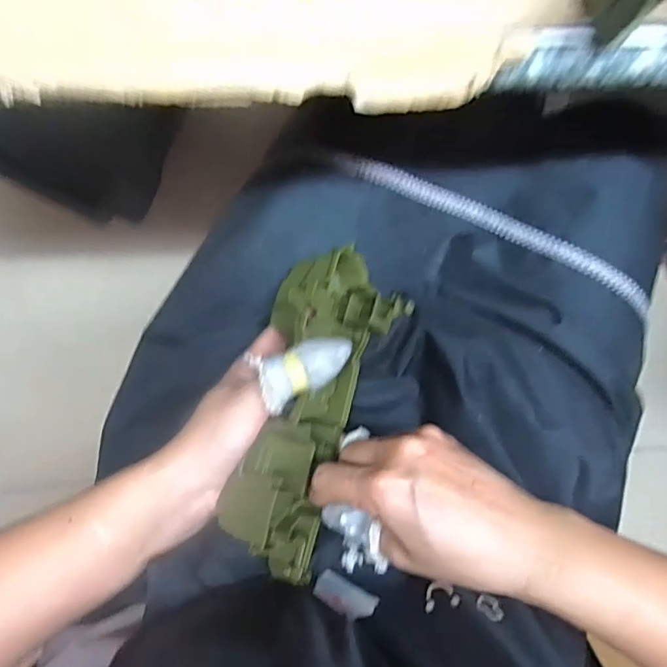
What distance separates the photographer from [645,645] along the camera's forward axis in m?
0.21

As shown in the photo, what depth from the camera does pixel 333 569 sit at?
0.923 ft

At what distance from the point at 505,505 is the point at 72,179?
0.85m

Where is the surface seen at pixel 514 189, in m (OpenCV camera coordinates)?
(0.126, -0.100, 0.355)

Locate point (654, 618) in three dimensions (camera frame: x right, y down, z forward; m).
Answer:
(0.135, 0.119, 0.214)

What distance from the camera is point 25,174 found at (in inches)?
32.54

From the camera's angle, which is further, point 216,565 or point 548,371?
point 548,371

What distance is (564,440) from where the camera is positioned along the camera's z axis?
0.33 m

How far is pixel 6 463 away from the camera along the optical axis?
33.34 inches

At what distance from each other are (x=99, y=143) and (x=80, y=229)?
0.472 feet

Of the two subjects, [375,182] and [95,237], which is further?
[95,237]

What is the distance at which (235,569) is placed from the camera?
275 mm

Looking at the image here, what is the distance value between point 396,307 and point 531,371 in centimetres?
10.2

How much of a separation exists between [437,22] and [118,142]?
75.9 cm

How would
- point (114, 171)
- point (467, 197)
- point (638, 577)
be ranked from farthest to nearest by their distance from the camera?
point (114, 171), point (467, 197), point (638, 577)

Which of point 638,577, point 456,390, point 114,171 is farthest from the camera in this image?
point 114,171

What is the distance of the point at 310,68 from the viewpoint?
19.4 centimetres

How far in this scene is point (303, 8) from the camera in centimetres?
19.4

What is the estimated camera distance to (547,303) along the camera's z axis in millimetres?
337

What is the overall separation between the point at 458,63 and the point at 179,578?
26.9 cm

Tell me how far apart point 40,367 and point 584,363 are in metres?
0.85

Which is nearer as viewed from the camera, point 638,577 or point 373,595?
point 638,577

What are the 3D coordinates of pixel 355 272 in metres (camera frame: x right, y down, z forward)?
(0.014, -0.040, 0.331)
